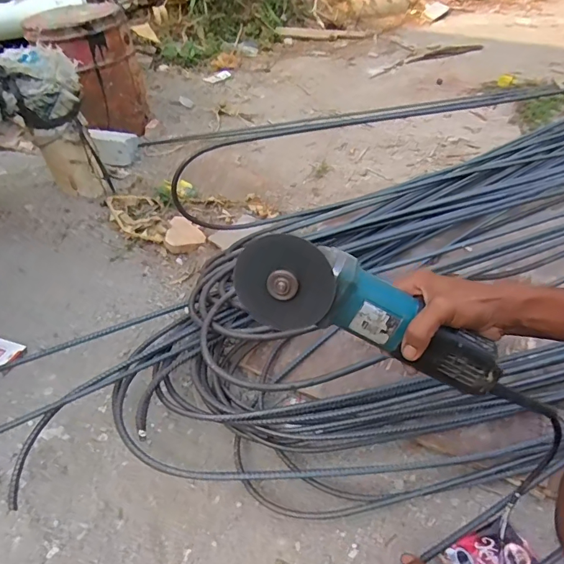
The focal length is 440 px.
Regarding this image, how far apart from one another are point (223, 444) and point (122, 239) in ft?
1.829

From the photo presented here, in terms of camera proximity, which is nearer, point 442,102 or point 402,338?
point 402,338

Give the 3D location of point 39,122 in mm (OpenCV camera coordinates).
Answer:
(-530, -349, 971)

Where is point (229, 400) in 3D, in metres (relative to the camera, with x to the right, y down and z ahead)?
(-0.073, 0.165, 0.615)

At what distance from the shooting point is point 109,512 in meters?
0.573

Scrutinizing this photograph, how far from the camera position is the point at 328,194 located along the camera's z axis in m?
1.159

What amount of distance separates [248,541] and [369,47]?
2114 mm

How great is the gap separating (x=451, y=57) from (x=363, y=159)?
82.8 centimetres

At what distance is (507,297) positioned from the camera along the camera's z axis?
1.386 feet

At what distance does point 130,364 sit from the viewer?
61.8cm

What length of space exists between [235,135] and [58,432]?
1.024 meters

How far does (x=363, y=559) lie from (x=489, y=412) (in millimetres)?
254

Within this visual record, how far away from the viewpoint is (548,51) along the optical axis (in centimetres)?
194.7

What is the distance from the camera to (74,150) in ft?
3.412

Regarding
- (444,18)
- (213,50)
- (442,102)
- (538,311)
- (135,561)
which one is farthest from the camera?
(444,18)

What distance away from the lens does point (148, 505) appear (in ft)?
1.922

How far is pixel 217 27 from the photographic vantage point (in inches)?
85.81

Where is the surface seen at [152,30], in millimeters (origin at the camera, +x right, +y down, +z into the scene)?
(-631, -1228, 2167)

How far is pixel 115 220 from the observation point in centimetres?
104.3

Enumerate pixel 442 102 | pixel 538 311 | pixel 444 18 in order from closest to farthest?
pixel 538 311 < pixel 442 102 < pixel 444 18

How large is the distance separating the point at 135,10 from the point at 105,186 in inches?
66.44

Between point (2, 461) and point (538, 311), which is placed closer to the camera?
point (538, 311)

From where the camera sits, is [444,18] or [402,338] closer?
[402,338]
